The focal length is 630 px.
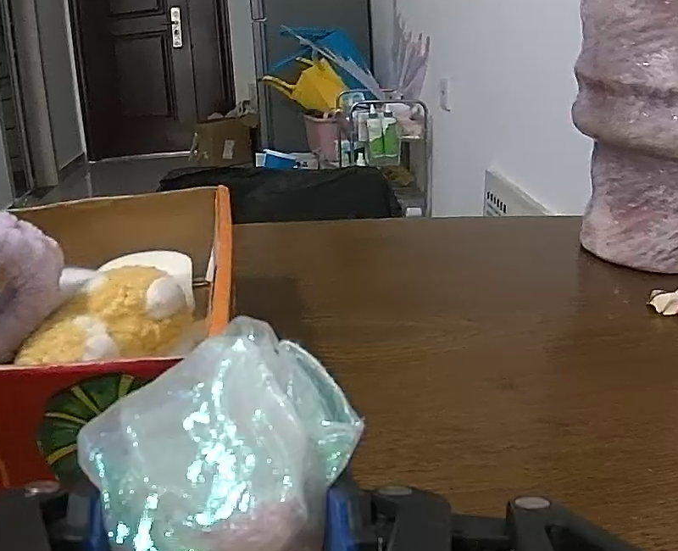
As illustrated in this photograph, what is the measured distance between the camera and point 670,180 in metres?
0.428

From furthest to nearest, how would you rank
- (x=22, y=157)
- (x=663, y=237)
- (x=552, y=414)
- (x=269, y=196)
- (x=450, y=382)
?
(x=22, y=157) → (x=269, y=196) → (x=663, y=237) → (x=450, y=382) → (x=552, y=414)

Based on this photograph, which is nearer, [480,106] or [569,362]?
[569,362]

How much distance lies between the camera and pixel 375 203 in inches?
46.08

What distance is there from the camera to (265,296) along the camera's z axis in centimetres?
41.6

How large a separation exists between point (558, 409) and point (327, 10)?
282.6 centimetres

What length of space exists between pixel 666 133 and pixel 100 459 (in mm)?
428

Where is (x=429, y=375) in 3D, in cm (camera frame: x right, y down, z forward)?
(4.8, 5.1, 32.5)

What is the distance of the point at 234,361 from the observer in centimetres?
12.1

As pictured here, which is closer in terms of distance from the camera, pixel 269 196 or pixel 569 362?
pixel 569 362

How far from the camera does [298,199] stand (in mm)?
1194

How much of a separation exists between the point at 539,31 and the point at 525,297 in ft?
2.847

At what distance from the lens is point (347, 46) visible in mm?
2429

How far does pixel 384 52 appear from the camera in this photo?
8.433 ft

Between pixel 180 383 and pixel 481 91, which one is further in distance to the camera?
pixel 481 91

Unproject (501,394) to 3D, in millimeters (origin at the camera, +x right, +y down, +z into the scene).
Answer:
(83, 58, 306)

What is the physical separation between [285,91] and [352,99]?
56.8 centimetres

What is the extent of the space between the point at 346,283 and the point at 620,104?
0.797 ft

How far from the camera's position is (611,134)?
1.418ft

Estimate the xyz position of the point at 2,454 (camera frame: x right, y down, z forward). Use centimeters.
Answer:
(-12.1, 6.5, 19.9)

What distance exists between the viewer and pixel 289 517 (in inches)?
4.07

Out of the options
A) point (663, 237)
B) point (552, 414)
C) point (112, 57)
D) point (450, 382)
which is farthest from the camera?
point (112, 57)

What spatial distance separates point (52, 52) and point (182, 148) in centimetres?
126.9
